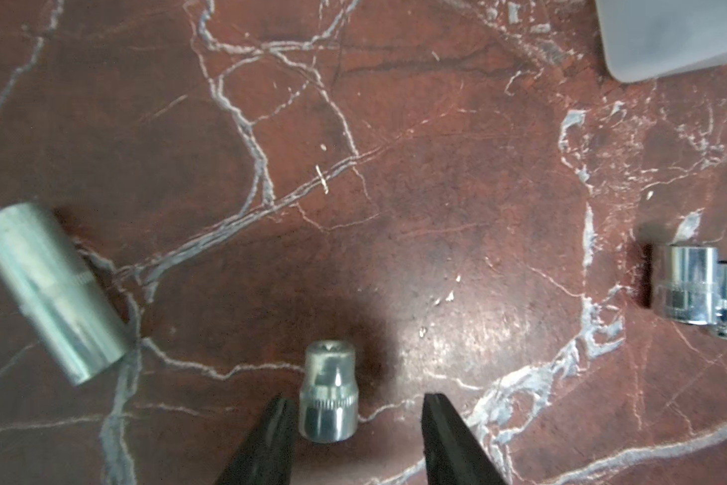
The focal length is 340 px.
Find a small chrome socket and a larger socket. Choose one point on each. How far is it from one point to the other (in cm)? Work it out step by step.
Small chrome socket: at (327, 392), depth ≈ 9.9 cm
Larger socket: at (49, 291), depth ≈ 8.9 cm
Offset in the image plane ≈ 8.0 cm
Depth offset = 9.9 - 8.9 = 1.0 cm
Straight-line distance = sqrt(offset in the image plane^2 + depth offset^2) = sqrt(8.0^2 + 1.0^2) = 8.1 cm
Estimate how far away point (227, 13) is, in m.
0.11
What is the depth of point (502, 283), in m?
0.12
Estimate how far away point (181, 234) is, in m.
0.11
